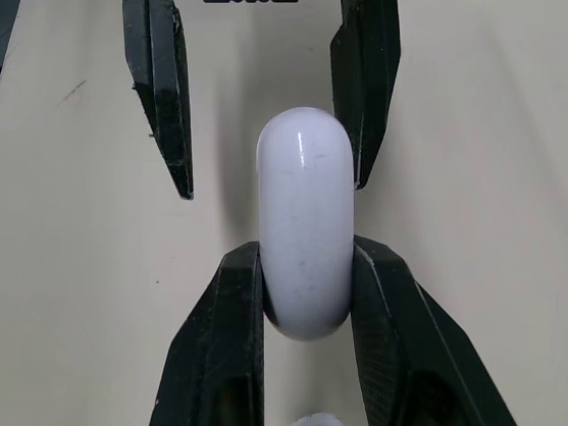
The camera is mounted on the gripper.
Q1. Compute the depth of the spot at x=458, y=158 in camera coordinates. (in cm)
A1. Approximately 19.6 centimeters.

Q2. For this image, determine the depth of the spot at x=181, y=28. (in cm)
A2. I'd say 11.3 centimeters.

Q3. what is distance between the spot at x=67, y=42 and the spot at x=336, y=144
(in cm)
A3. Approximately 20.0 centimeters.

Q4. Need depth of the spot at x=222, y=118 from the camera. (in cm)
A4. Maybe 19.8 centimeters.

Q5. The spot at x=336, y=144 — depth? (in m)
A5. 0.081 meters, roughly.

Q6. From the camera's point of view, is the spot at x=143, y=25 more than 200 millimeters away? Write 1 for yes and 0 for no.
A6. 0

